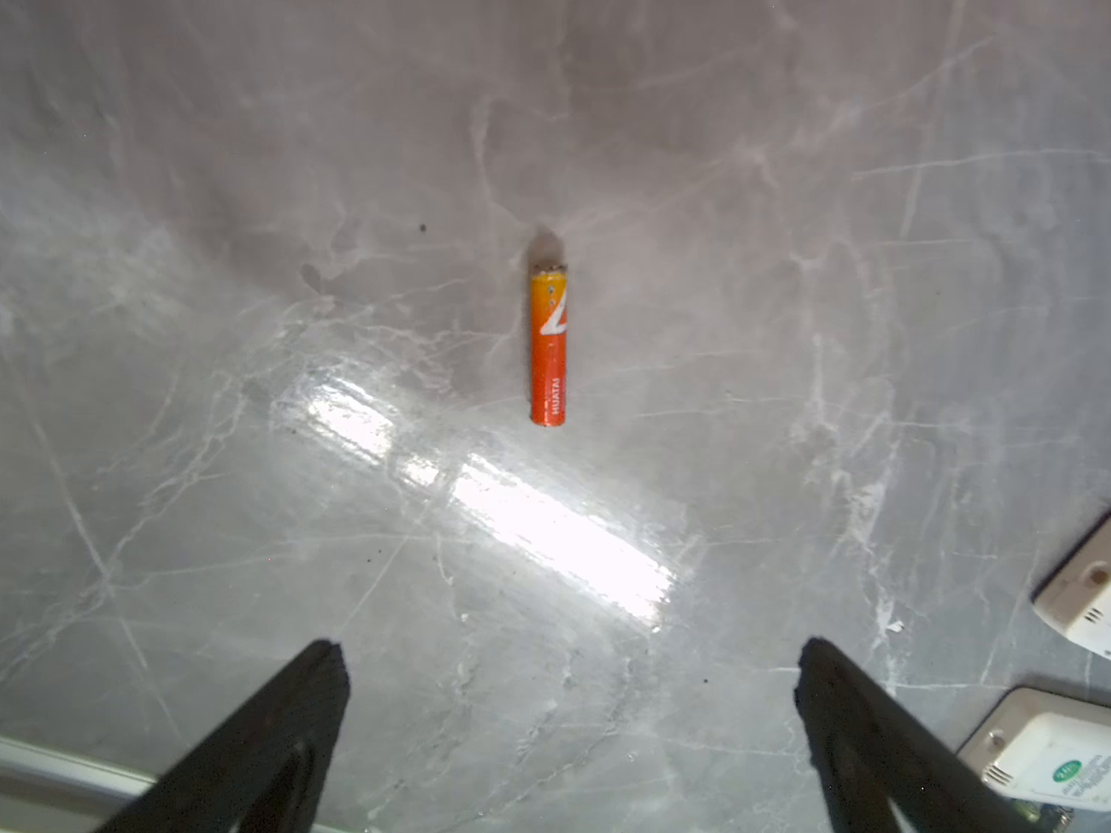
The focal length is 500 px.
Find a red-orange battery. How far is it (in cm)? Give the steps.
Position in the image: (548, 347)
Opposite edges: (548, 267), (548, 425)
Apparent size = 425 - 267 = 158 px
True size ≈ 4.3 cm
Distance = focal length × true size / apparent size = 500 × 4.3 / 158 = 13.6 cm
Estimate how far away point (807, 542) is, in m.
0.188
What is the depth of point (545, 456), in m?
0.158
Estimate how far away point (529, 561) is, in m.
0.171
